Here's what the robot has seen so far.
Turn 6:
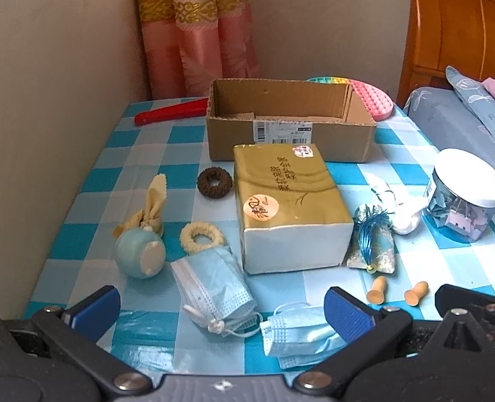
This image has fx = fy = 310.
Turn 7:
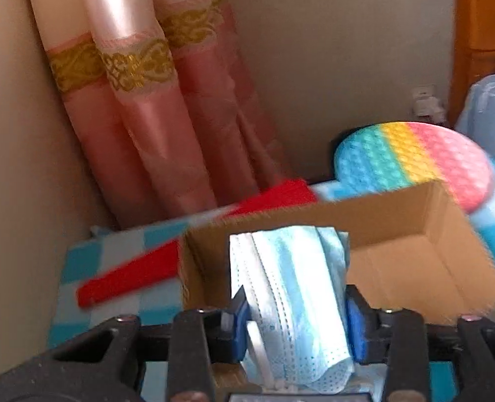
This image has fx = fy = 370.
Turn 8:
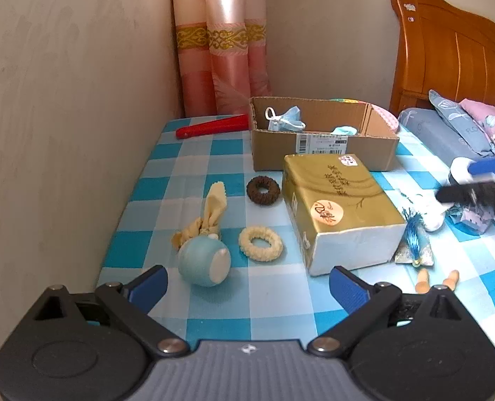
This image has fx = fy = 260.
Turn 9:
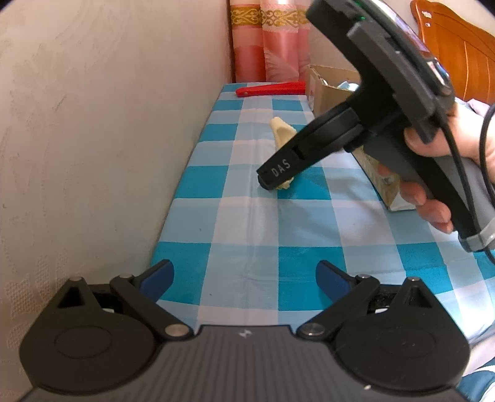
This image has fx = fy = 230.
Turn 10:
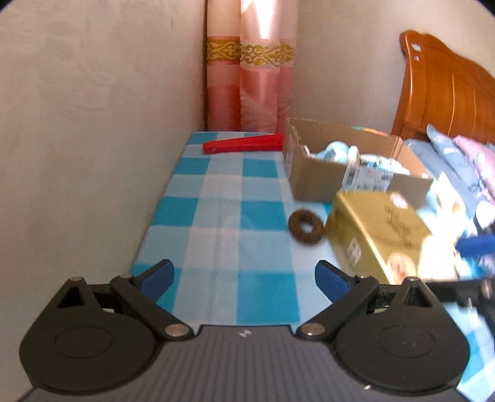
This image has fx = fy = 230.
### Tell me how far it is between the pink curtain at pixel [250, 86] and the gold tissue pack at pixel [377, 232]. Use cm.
44.7

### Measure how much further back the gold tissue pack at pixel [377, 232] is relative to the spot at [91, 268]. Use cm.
3.5

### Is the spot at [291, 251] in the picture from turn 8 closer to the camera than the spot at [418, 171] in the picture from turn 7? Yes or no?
yes

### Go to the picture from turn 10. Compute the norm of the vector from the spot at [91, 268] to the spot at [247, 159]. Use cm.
30.3

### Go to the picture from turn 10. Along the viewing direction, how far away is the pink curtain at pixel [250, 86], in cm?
48.7

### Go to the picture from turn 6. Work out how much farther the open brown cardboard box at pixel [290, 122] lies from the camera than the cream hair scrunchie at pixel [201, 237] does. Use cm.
6.2

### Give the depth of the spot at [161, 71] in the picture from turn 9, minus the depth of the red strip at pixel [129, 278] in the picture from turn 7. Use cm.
-17.6

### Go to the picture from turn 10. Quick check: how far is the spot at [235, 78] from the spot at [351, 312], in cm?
58.8

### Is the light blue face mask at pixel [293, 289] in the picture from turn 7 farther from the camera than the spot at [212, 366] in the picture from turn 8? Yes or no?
yes

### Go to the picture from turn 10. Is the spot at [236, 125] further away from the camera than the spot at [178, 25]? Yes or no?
yes

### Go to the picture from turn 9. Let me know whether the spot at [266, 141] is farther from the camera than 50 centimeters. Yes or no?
no

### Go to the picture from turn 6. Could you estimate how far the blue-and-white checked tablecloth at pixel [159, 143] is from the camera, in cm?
46.9

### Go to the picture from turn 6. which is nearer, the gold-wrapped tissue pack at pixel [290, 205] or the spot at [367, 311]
spot at [367, 311]

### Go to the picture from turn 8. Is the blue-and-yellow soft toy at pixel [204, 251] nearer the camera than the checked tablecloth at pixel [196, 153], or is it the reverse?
blue-and-yellow soft toy

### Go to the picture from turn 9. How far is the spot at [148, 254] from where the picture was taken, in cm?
18.2

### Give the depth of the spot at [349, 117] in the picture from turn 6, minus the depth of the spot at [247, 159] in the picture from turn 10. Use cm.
9.9

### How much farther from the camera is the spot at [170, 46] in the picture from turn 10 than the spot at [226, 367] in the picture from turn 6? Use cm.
4.7

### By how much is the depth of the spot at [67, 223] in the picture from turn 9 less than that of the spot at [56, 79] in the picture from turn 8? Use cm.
7.8

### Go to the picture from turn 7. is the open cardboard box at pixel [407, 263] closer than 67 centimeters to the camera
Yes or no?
yes

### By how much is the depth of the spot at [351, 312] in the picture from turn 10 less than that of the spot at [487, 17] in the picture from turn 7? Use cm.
68.8

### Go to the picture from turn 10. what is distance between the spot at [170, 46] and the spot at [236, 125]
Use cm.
34.9

